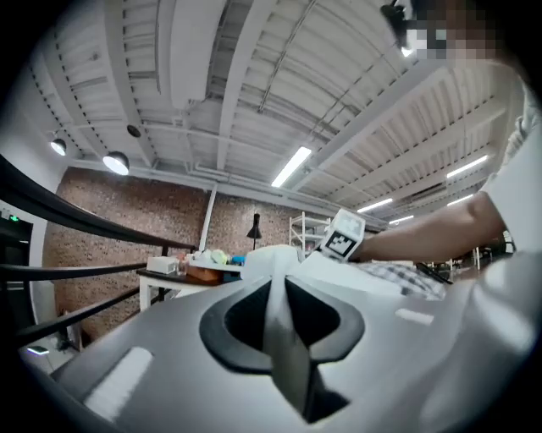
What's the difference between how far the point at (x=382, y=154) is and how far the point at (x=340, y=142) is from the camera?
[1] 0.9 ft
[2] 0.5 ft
1
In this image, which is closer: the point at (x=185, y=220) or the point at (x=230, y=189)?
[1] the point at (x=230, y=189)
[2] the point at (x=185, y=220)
2
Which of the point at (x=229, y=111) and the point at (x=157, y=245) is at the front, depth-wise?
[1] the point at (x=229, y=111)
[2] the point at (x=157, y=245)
2
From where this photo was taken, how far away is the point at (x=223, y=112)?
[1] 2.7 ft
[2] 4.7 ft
2
